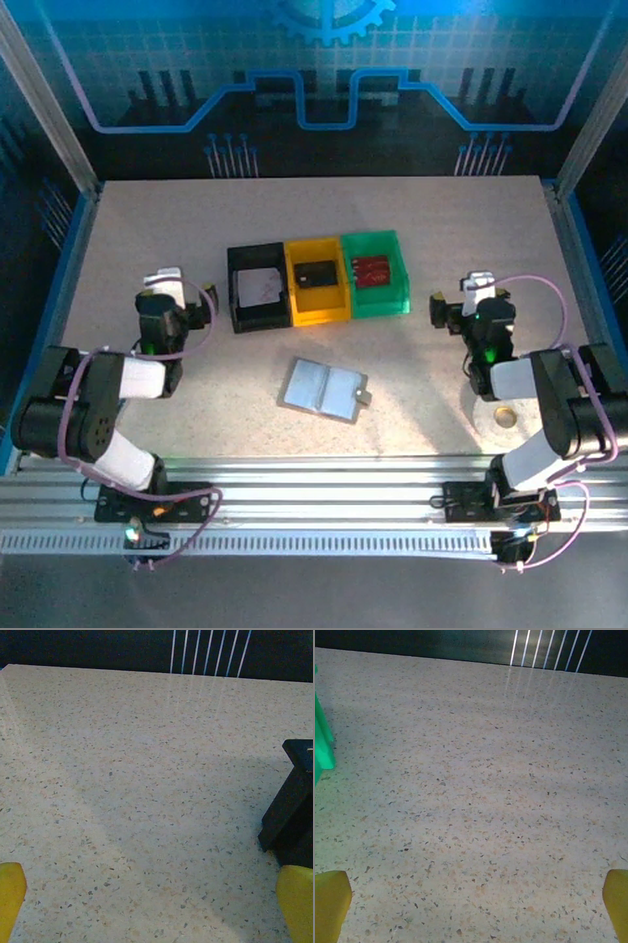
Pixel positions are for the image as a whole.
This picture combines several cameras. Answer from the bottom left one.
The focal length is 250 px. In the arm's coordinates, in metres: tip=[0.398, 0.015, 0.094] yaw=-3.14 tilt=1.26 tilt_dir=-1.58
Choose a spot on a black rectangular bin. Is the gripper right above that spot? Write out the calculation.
Black rectangular bin: pixel (311, 807)
Where the gripper would land: (143, 941)
Offset right in the image ≈ 0.096 m
Offset up in the image ≈ 0.056 m
Image right, in the arm's axes = (cos(yaw), sin(yaw)) = (cos(-3.14), sin(-3.14)) = (-1.000, -0.002)
Image up, in the arm's axes = (-sin(yaw), cos(yaw)) = (0.002, -1.000)
Move = offset right × image right + offset up × image up = 0.096 × (-1.000, -0.002) + 0.056 × (0.002, -1.000) = (-0.096, -0.056) m
New position = tip + move = (0.398, 0.015) + (-0.096, -0.056) = (0.302, -0.041) m
Distance to move = √((-0.096)² + (-0.056)²) = 0.111 m
Lined up (within 0.02 m)? 0.111 ≥ 0.02, so no
